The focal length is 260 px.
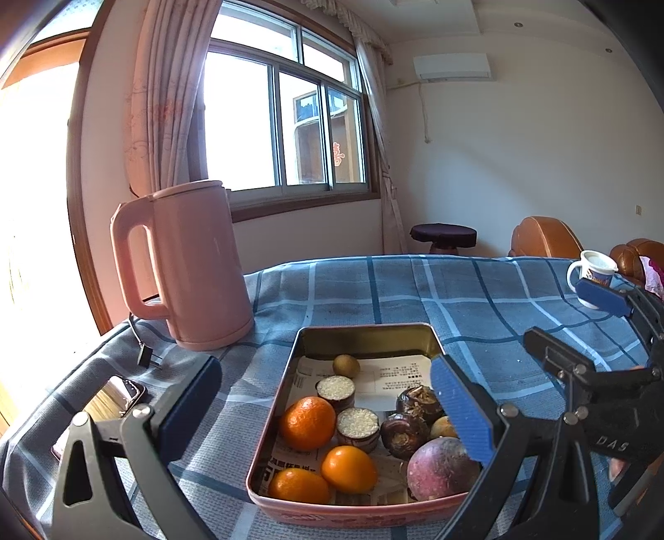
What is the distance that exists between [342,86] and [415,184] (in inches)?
48.05

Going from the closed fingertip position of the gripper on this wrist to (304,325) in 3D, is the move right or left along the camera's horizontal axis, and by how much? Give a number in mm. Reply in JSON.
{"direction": "left", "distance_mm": 28}

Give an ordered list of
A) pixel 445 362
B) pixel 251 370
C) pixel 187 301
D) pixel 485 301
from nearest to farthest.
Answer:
pixel 445 362, pixel 251 370, pixel 187 301, pixel 485 301

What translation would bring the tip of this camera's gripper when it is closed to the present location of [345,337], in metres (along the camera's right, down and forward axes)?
(0.023, 0.026, 0.152)

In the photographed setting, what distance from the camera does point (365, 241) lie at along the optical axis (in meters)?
2.21

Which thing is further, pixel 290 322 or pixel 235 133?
pixel 235 133

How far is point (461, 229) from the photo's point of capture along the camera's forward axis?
194.5cm

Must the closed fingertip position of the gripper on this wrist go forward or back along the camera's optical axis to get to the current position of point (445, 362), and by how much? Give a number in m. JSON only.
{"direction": "back", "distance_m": 0.032}

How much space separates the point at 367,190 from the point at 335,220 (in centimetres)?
67.2

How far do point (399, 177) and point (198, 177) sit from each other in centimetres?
208.7

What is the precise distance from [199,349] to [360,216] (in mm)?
1952

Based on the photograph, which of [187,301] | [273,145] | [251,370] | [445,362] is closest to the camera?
[445,362]

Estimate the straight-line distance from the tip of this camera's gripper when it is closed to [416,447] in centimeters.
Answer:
10.6

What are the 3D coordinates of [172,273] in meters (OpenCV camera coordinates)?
(-0.199, -0.014, 0.291)

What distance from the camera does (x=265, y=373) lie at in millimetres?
273

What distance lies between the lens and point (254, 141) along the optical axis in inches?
48.86

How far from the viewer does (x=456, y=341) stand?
0.29 m

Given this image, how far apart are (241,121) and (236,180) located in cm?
35.4

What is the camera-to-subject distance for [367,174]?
7.143ft

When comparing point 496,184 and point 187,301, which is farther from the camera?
point 496,184

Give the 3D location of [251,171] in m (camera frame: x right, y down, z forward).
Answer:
(-0.409, -0.631, 1.282)

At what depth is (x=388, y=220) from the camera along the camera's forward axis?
2371mm

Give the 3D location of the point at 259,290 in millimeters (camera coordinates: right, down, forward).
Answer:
(-118, 12, 452)

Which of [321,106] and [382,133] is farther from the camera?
[382,133]

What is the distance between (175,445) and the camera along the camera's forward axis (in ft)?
0.20

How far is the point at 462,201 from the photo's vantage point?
6.957 feet

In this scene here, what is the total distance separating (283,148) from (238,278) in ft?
4.26
